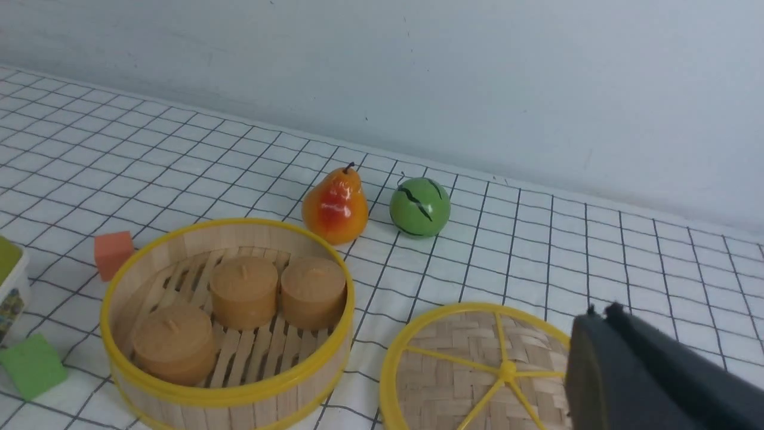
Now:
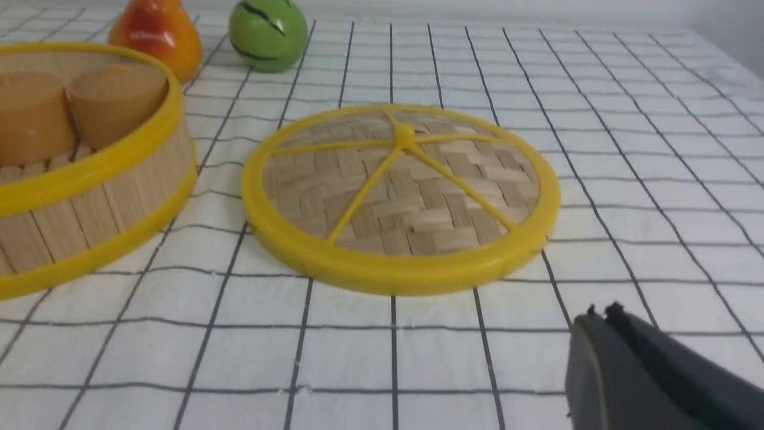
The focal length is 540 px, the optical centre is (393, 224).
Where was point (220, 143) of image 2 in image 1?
[369, 315]
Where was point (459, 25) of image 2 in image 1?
[580, 201]
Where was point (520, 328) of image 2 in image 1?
out of view
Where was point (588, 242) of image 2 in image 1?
out of view
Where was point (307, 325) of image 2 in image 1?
out of view
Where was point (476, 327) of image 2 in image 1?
out of view
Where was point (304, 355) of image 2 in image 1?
out of view
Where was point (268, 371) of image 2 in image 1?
out of view
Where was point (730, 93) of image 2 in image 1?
out of view
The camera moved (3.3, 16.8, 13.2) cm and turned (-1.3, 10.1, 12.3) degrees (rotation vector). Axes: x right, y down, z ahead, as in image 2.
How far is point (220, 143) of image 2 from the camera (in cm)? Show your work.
Match in image 1: (369, 315)
Lens distortion: small
With the camera's turn undone = (369, 315) rotated by (1.3, -10.1, -12.3) degrees = (292, 318)
Parallax in y = 318 − 143 = 175 px
Pixels from centre = 318 − 224 = 94 px
Depth = (focal length × move down − pixels from centre × move ahead) ÷ parallax = (540 × 16.8 − 94 × 13.2) ÷ 175 = (9072 − 1240.8) ÷ 175 = 7831.2 ÷ 175 = 44.7 cm
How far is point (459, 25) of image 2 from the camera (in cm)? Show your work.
Match in image 1: (580, 201)
Lens distortion: small
With the camera's turn undone = (580, 201) rotated by (1.3, -10.1, -12.3) degrees = (470, 162)
Parallax in y = 162 − 25 = 137 px
Pixels from centre = 162 − 224 = -62 px
Depth = (focal length × move down − pixels from centre × move ahead) ÷ parallax = (540 × 16.8 − (-62) × 13.2) ÷ 137 = (9072 − (-818.4)) ÷ 137 = 9890.4 ÷ 137 = 72.2 cm
